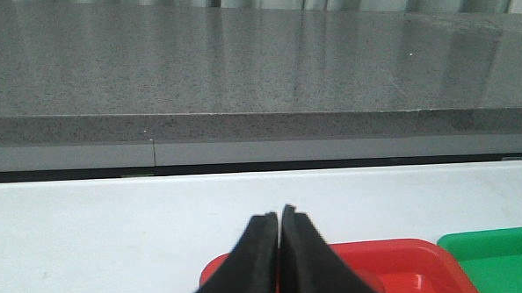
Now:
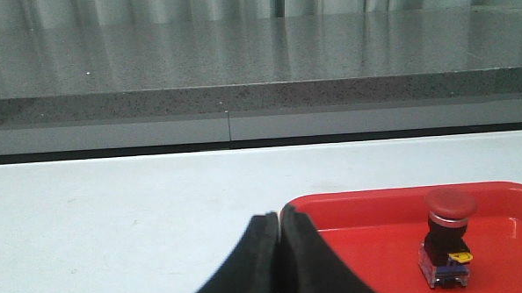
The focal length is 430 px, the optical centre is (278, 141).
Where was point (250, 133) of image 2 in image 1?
[176, 160]
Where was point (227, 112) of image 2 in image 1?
[151, 140]
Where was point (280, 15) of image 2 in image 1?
[217, 4]
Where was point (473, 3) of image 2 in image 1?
[407, 7]
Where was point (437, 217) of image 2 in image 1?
out of view
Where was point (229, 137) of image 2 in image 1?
[153, 162]
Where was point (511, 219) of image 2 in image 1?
[417, 276]
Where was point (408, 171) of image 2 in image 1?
[330, 212]
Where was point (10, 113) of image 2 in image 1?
out of view
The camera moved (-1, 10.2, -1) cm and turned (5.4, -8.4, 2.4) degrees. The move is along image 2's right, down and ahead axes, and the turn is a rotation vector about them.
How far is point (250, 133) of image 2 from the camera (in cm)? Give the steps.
In image 1: (176, 160)
Lens distortion: small
Corrected for the turn = (176, 160) rotated by (-5.4, 8.4, -2.4) degrees = (242, 203)
Shift in y = 203 - 133 = 70 px
Pixels from centre = 203 - 141 = 62 px
Depth = (focal length · move down - pixels from centre · move ahead) / shift = (430 · 10.2 - 62 · (-1)) / 70 = (4386 - (-62)) / 70 = 4448 / 70 = 63.5 cm
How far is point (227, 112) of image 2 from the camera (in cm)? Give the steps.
In image 1: (151, 140)
Lens distortion: small
Corrected for the turn = (151, 140) rotated by (-5.4, 8.4, -2.4) degrees = (218, 184)
Shift in y = 184 - 112 = 72 px
Pixels from centre = 184 - 141 = 43 px
Depth = (focal length · move down - pixels from centre · move ahead) / shift = (430 · 10.2 - 43 · (-1)) / 72 = (4386 - (-43)) / 72 = 4429 / 72 = 61.5 cm
